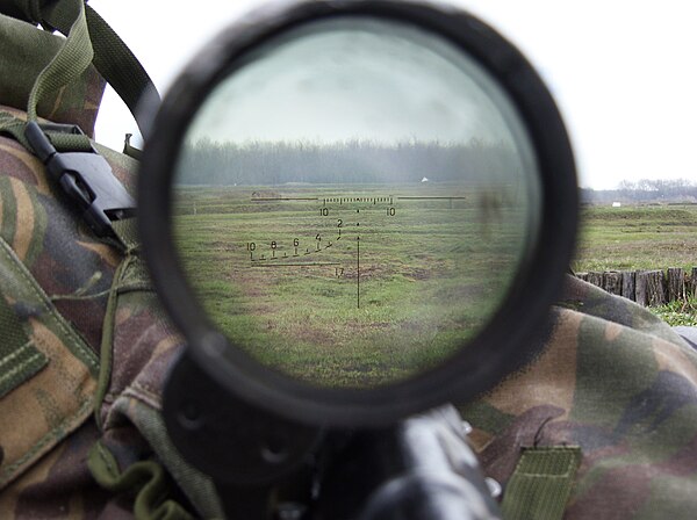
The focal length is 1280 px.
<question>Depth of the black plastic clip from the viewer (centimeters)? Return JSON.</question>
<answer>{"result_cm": 58.5}</answer>
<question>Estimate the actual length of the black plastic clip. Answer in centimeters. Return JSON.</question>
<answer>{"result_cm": 6.0}</answer>
